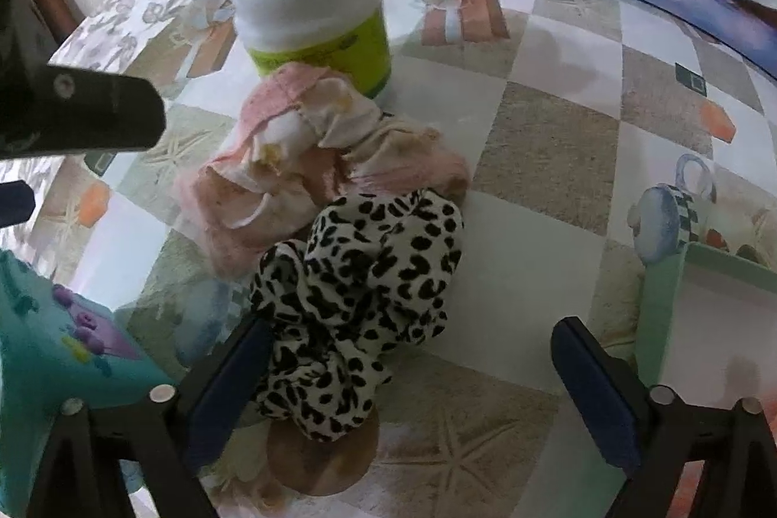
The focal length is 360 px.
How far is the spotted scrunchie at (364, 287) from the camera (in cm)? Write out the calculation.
Real size ≈ 4.8 cm
Edge pixels: (282, 242), (398, 343)
Size in the image = √((398 − 282)² + (343 − 242)²) = 154 px
Depth = focal length × real size ÷ size in the image = 360 × 4.8 ÷ 154 = 11.2 cm
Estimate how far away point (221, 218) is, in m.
0.110
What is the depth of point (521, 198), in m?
0.143
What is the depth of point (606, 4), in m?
0.198
